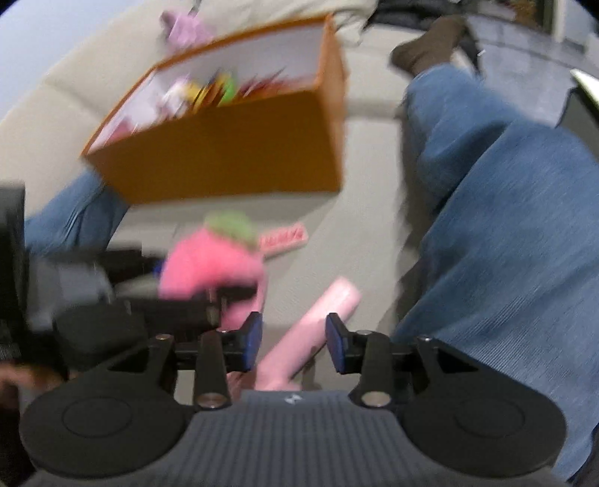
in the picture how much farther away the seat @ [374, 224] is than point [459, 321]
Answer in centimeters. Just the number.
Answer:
13.0
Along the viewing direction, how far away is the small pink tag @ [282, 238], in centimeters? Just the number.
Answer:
25.8
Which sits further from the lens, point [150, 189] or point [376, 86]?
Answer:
point [376, 86]
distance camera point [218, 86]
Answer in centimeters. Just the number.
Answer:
24.5
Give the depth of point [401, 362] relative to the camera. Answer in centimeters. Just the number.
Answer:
8.4
